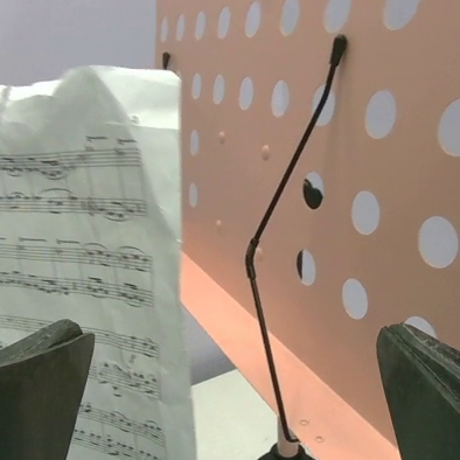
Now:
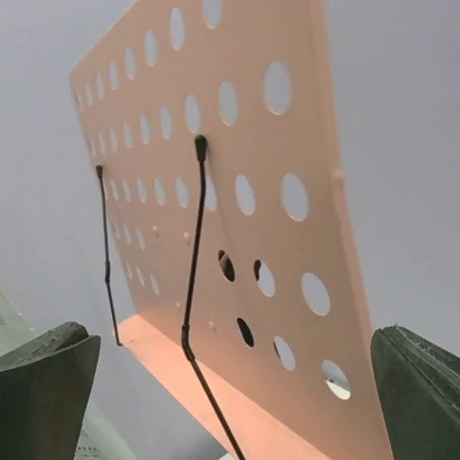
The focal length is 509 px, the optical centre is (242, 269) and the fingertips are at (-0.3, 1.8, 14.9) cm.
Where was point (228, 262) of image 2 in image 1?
[311, 185]
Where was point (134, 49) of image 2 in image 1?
out of view
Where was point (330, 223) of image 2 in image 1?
out of view
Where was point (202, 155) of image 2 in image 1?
[336, 59]
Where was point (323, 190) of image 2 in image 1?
out of view
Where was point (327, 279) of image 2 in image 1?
out of view
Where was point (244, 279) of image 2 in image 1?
[333, 209]
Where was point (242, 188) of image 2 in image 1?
[379, 106]
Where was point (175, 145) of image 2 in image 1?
[294, 43]
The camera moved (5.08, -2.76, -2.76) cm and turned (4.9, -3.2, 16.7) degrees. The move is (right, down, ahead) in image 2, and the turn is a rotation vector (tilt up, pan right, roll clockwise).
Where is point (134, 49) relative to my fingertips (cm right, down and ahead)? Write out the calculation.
Match in image 1: out of view, so can't triangulate
Depth ≈ 31.6 cm
Right of the camera = (x - centre x) · depth / focal length = (134 - 242) · 31.6 / 509 = -6.7 cm
Down from the camera = (y - centre y) · depth / focal length = (49 - 269) · 31.6 / 509 = -13.7 cm
Offset = (right, down, depth) - fingertips = (-6.7, -13.7, 31.6) - (-0.3, 1.8, 14.9) = (-6.4, -15.5, 16.7) cm
Between the fingers? no
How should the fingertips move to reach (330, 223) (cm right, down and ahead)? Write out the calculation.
Match in image 1: out of view, so can't triangulate
Depth ≈ 19.3 cm
Right of the camera = (x - centre x) · depth / focal length = (330 - 242) · 19.3 / 509 = 3.3 cm
Down from the camera = (y - centre y) · depth / focal length = (223 - 269) · 19.3 / 509 = -1.7 cm
Offset = (right, down, depth) - fingertips = (3.3, -1.7, 19.3) - (-0.3, 1.8, 14.9) = (3.6, -3.5, 4.4) cm
Between the fingers? no
